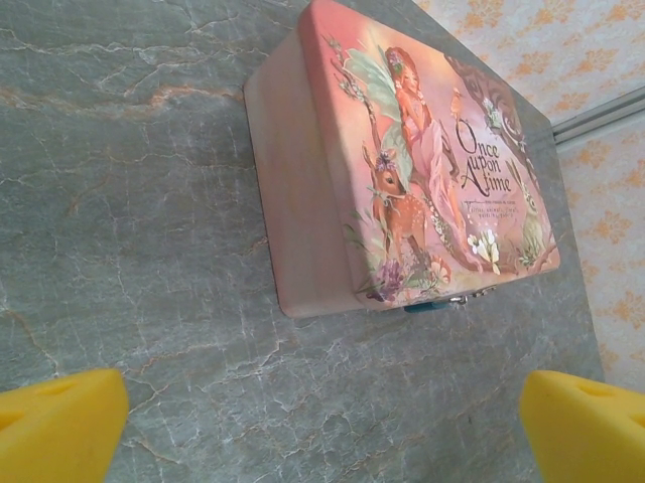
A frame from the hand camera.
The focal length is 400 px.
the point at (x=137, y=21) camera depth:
24.0cm
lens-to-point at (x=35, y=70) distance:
19.8cm
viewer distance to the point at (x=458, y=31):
54.1cm
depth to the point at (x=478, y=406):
36.1cm
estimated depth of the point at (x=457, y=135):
28.0cm
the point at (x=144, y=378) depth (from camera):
19.5cm
